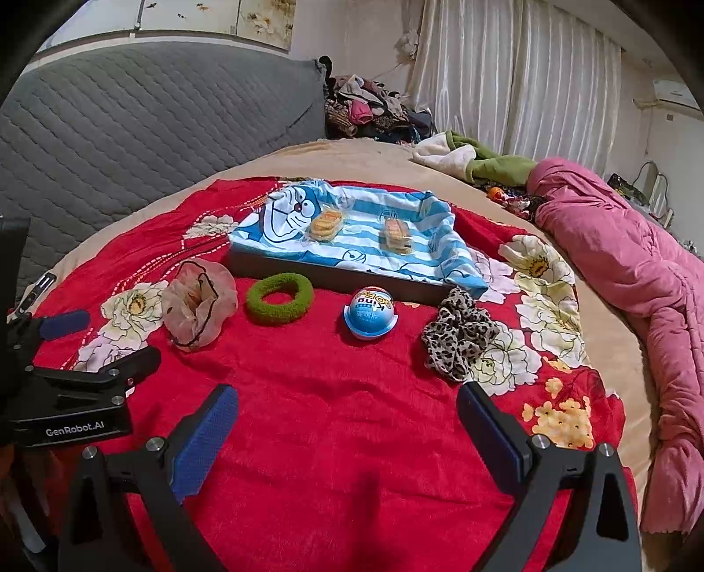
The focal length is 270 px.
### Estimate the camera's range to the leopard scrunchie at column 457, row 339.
Looks like 23.4 centimetres.

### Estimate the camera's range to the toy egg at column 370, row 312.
Looks like 24.9 centimetres.

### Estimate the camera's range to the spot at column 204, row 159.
Looks like 74.1 centimetres.

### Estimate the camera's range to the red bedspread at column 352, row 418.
Looks like 19.1 centimetres.

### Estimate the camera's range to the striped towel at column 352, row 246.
Looks like 40.7 centimetres.

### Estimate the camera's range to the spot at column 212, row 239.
Looks like 38.7 centimetres.

